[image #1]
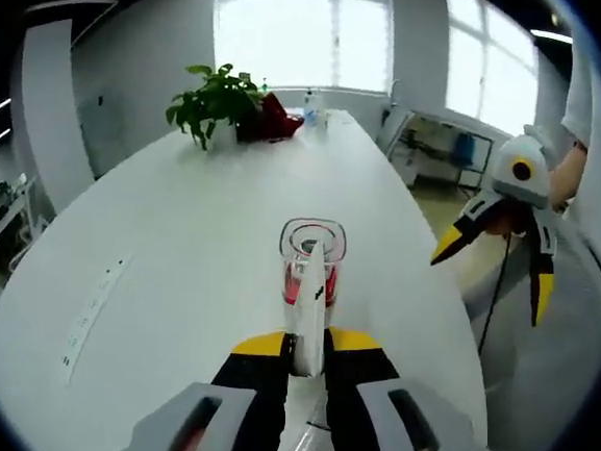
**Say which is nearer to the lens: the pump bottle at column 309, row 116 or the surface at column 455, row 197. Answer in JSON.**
{"value": "pump bottle at column 309, row 116"}

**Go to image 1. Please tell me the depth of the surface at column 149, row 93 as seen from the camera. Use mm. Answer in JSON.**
{"value_mm": 1773}

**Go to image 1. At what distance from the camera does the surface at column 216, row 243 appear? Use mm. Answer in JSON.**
{"value_mm": 364}

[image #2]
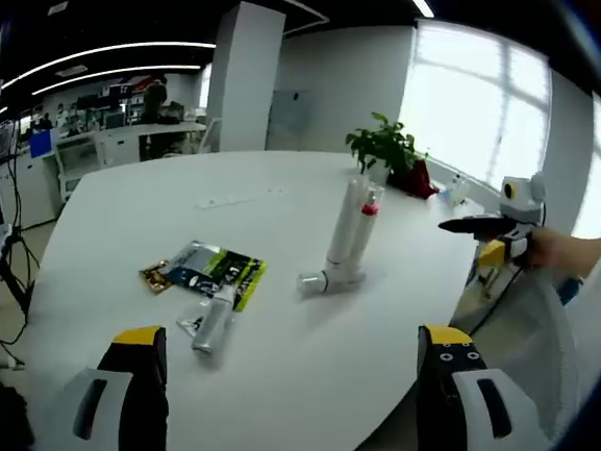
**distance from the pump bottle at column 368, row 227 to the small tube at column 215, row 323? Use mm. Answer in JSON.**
{"value_mm": 293}

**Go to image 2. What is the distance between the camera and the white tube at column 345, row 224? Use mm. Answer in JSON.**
{"value_mm": 343}

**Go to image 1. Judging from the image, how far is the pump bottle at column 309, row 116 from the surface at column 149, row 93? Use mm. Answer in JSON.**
{"value_mm": 2185}

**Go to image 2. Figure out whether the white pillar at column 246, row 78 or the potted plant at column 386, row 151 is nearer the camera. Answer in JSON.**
{"value": "potted plant"}

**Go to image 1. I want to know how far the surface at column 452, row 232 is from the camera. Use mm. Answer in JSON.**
{"value_mm": 201}

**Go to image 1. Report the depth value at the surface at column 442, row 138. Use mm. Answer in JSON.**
{"value_mm": 1985}

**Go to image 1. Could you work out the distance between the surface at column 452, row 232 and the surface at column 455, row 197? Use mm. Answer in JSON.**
{"value_mm": 2597}

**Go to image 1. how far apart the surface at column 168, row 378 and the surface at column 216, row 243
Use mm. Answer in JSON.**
{"value_mm": 240}

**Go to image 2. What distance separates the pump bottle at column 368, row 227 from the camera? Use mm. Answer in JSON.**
{"value_mm": 384}

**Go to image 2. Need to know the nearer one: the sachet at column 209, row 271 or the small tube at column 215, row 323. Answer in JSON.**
{"value": "small tube"}

